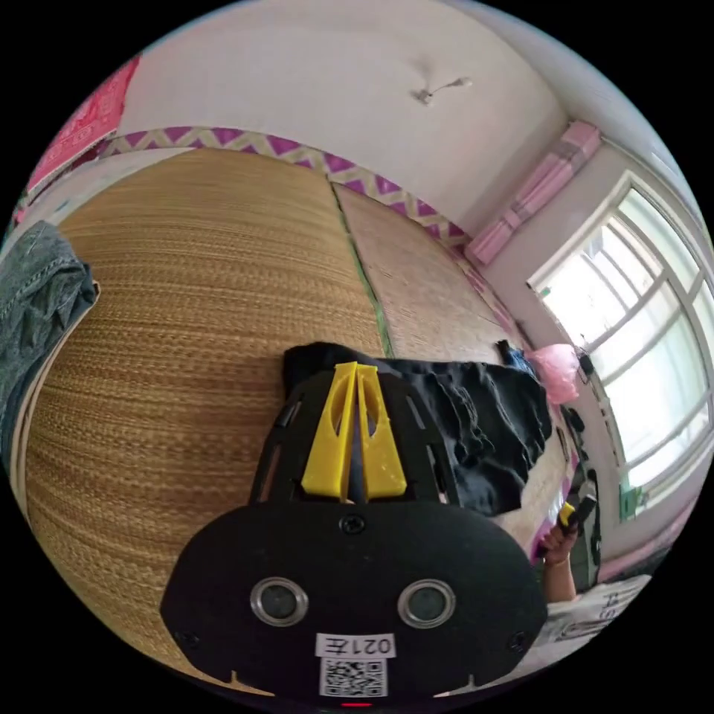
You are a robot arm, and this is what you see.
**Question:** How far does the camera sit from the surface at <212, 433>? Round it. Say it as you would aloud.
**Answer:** Six inches.

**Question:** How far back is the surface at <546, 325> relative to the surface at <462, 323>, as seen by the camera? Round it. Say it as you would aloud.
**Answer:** Twenty inches.

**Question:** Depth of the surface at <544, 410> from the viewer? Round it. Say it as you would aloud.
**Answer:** Nineteen inches.

